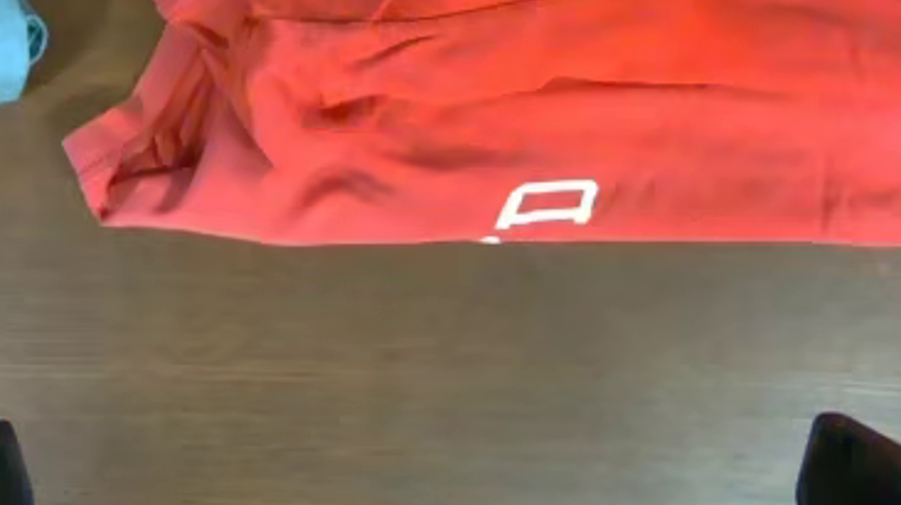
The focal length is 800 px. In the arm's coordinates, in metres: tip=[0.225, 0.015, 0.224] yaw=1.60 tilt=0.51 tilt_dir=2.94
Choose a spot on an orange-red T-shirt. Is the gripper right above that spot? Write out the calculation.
Orange-red T-shirt: at (557, 25)
Spot straight below the gripper: (346, 283)
Offset right in the picture ≈ 0.079 m
Offset up in the picture ≈ 0.102 m
Picture right, in the arm's axes = (cos(yaw), sin(yaw)) = (cos(1.60), sin(1.60)) = (-0.029, 1.000)
Picture up, in the arm's axes = (-sin(yaw), cos(yaw)) = (-1.000, -0.029)
Move = offset right * picture right + offset up * picture up = 0.079 * (-0.029, 1.000) + 0.102 * (-1.000, -0.029) = (-0.104, 0.076) m
New position = tip + move = (0.225, 0.015) + (-0.104, 0.076) = (0.121, 0.091) m
Distance to move = sqrt((-0.104)^2 + 0.076^2) = 0.129 m
Lined up (within 0.02 m)? 0.129 >= 0.02, so no
